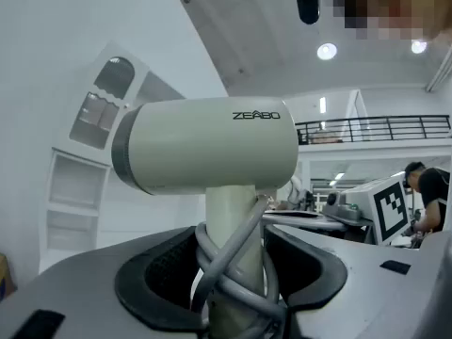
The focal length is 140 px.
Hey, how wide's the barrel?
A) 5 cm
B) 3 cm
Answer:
A
